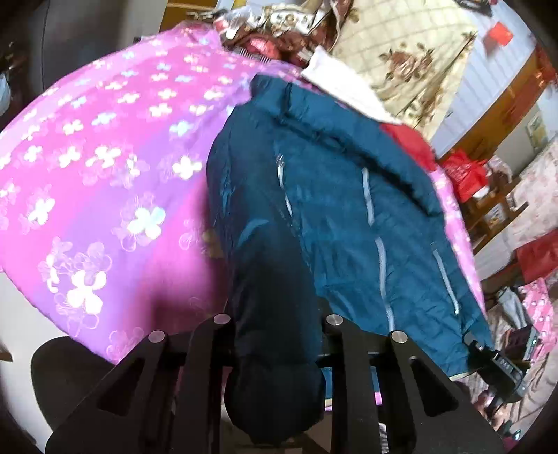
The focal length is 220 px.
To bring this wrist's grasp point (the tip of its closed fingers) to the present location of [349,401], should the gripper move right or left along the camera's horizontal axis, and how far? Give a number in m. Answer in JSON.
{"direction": "right", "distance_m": 0.020}

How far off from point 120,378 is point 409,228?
17.04 inches

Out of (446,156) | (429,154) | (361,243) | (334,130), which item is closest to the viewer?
(361,243)

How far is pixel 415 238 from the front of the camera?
0.34 metres

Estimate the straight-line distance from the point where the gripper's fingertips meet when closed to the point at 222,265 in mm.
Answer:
93

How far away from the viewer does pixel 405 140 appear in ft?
2.16

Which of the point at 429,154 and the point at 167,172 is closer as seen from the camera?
the point at 167,172

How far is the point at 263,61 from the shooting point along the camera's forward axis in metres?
0.69

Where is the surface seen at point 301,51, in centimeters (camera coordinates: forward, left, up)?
(70.9, -11.3, 77.9)

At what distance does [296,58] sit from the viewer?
2.399 ft

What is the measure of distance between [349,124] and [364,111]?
0.44 m

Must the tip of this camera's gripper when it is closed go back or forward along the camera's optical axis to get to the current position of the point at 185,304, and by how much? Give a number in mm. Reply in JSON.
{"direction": "forward", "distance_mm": 43}

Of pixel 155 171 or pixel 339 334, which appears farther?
pixel 155 171

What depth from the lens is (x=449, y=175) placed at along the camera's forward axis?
1084 mm

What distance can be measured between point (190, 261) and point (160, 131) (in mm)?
207

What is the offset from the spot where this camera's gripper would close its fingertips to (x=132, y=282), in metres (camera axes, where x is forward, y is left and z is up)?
(0.029, 0.130, -0.014)

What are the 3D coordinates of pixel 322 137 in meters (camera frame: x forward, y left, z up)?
(0.358, -0.084, 0.165)

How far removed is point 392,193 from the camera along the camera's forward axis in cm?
39.1

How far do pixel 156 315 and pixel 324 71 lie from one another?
880mm

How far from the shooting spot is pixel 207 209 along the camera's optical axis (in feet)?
0.76

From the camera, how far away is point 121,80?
11.37 inches

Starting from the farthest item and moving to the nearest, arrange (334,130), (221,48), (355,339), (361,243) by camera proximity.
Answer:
1. (221,48)
2. (334,130)
3. (361,243)
4. (355,339)

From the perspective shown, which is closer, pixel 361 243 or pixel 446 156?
pixel 361 243

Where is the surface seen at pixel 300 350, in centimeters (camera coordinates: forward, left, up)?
(6.6, -0.9, -4.2)

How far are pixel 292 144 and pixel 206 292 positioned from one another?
0.26m

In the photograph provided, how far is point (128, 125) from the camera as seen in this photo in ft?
0.80

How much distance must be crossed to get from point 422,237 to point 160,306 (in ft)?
1.46
